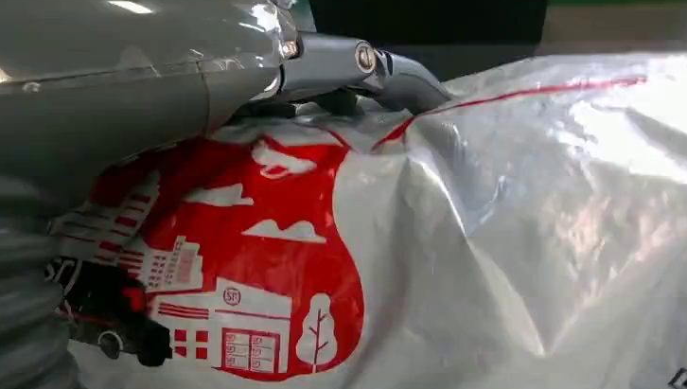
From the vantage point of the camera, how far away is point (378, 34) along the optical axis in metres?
0.24

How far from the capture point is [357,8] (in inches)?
9.08

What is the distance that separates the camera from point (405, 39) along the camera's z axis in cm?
23.2

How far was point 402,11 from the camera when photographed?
0.729ft

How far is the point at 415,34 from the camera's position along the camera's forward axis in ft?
0.75

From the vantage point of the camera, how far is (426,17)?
8.65 inches
